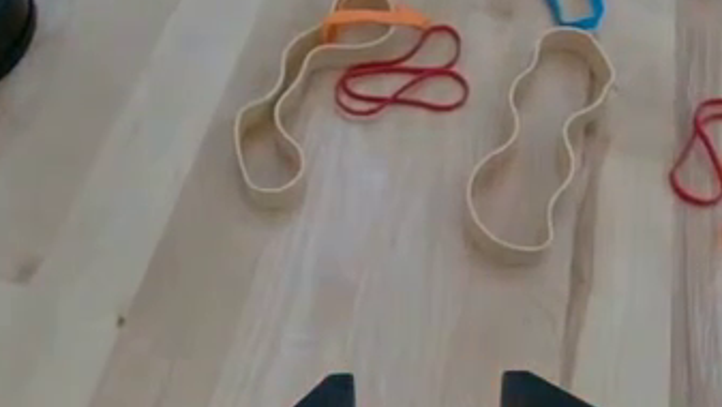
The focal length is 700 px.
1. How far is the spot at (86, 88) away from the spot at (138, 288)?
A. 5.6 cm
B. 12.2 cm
B
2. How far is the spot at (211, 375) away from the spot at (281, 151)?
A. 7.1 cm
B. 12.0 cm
B
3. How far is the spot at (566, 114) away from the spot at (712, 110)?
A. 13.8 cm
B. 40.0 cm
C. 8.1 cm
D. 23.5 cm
C
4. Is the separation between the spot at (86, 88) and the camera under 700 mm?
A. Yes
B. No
A
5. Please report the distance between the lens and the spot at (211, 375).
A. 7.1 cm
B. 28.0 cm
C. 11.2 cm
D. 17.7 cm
B
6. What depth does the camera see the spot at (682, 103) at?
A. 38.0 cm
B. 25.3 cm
A
